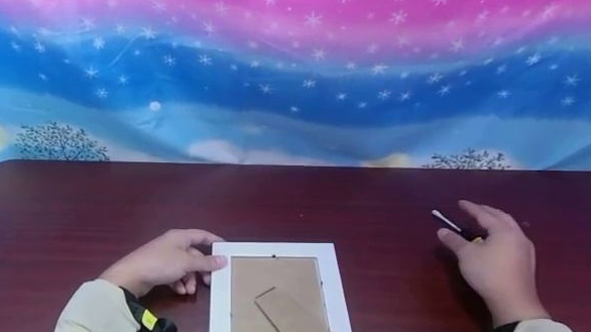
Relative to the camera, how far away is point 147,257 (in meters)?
0.488

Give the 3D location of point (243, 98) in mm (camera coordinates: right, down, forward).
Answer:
(-69, -98, 628)

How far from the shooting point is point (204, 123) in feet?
2.189

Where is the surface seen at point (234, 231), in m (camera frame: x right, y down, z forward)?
(-0.078, 0.093, 0.599)

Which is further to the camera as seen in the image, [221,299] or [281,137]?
[281,137]

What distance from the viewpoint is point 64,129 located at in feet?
2.152

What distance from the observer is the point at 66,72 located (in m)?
0.553

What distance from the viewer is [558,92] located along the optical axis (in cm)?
69.5

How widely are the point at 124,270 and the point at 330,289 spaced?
23.1cm

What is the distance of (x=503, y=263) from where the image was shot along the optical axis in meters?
0.530

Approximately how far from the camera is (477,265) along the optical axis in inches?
21.18

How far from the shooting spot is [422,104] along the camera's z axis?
0.659 metres

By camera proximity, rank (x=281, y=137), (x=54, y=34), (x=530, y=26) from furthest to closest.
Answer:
(x=281, y=137), (x=530, y=26), (x=54, y=34)

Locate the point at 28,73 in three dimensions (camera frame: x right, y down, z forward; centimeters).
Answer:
(-34.1, -13.5, 56.6)

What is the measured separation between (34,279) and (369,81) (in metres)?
0.478

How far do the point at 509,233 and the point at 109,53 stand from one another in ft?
1.658

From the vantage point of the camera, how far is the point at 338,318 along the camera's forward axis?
1.706ft

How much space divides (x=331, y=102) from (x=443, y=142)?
21.1cm

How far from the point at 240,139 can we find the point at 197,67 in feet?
0.498

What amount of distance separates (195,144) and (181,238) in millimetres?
204

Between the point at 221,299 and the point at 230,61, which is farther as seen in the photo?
the point at 230,61

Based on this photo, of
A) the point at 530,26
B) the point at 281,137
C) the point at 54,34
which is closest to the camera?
the point at 54,34
